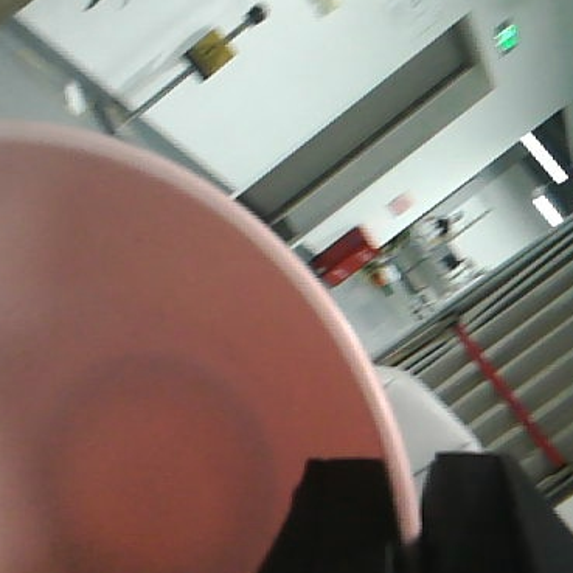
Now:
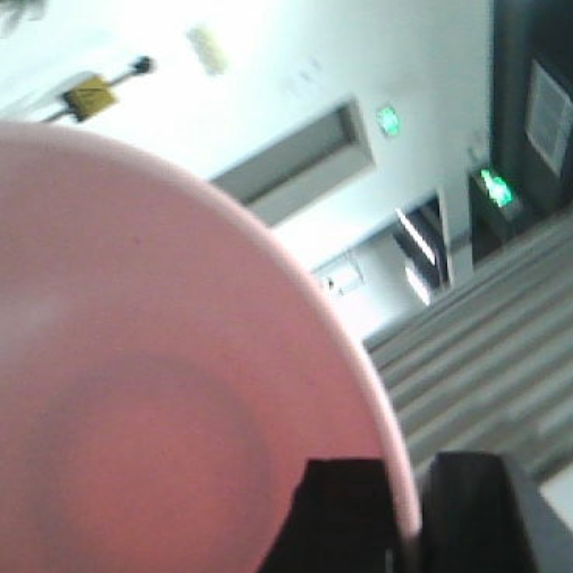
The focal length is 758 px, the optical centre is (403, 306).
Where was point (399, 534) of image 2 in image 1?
on the gripper
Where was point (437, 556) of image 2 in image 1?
on the gripper
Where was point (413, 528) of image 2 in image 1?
on the gripper
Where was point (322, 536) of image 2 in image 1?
on the gripper
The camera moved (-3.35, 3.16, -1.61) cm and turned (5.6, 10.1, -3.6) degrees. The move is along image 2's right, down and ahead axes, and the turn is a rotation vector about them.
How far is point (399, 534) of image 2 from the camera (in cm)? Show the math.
In image 1: it moves with the camera, so can't triangulate
Depth by eye ~ 10.9 cm
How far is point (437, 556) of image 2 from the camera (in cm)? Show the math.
In image 1: it moves with the camera, so can't triangulate
Depth by eye ~ 10.4 cm
